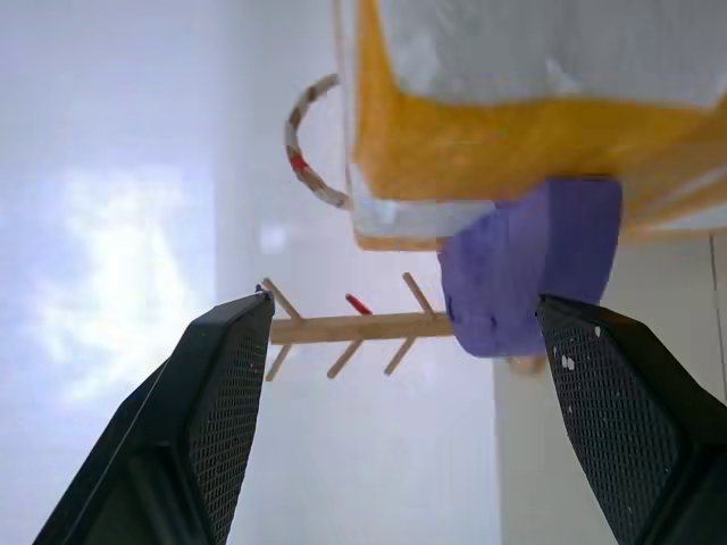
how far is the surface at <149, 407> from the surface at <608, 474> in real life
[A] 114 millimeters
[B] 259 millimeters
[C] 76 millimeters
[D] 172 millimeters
C
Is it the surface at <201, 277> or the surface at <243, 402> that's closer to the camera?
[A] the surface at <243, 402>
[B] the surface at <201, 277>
A
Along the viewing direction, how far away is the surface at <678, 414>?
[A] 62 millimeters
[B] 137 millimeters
A
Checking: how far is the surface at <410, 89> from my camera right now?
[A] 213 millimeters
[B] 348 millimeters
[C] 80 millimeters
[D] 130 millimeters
C
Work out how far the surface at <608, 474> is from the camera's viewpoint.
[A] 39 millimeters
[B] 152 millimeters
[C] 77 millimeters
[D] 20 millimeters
C
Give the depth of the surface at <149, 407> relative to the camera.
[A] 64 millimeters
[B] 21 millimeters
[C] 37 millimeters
A
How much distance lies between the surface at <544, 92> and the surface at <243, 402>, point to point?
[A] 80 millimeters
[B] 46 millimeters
A
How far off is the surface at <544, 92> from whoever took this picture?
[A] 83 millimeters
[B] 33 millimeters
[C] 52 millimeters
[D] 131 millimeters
A
